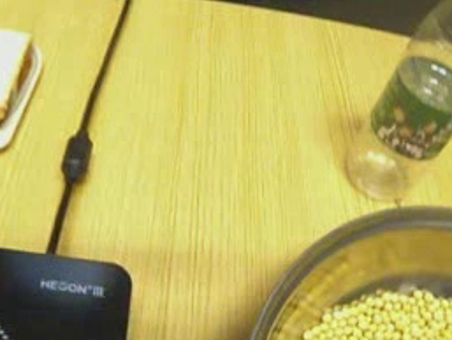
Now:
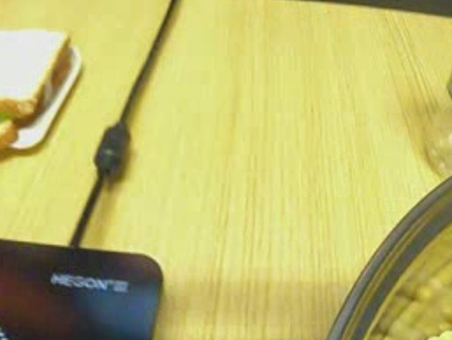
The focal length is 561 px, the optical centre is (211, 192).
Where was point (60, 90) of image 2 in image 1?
[24, 92]
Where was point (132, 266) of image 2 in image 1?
[107, 274]
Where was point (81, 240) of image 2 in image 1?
[56, 245]
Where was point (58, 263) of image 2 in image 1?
[44, 270]
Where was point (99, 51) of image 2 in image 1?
[57, 49]
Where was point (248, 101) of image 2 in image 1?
[193, 110]
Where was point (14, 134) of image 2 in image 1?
out of view
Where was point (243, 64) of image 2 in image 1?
[190, 72]
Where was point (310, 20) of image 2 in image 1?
[252, 28]
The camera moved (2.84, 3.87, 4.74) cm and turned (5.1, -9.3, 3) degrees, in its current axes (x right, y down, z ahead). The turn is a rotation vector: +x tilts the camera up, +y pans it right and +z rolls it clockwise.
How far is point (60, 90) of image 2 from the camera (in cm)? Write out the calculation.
In image 1: (24, 92)
Lens distortion: too large to triangulate
Estimated depth ≈ 38.8 cm
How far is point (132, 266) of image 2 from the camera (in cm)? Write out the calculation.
In image 1: (107, 274)
Lens distortion: too large to triangulate
Estimated depth ≈ 23.9 cm
